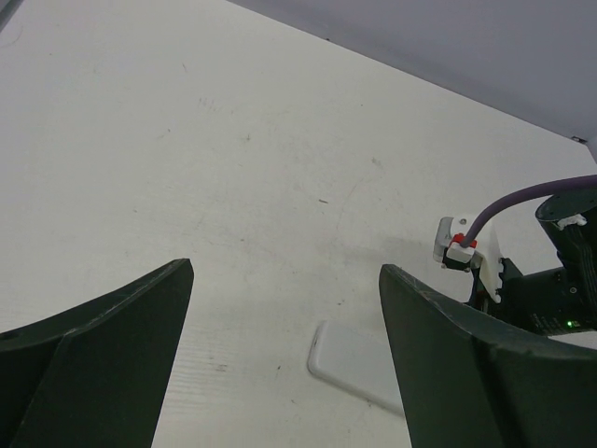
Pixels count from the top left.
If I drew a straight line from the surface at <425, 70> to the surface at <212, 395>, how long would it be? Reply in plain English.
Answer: That's roughly 28.2 inches.
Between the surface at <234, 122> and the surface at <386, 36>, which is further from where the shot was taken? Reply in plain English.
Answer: The surface at <386, 36> is further.
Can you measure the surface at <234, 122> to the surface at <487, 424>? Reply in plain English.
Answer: That's roughly 17.7 inches.
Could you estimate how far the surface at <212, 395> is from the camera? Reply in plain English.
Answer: Somewhere near 12.1 inches.
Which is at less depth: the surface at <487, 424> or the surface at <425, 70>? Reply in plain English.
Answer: The surface at <487, 424> is nearer.
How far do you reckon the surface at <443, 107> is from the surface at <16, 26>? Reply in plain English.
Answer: ~25.9 inches
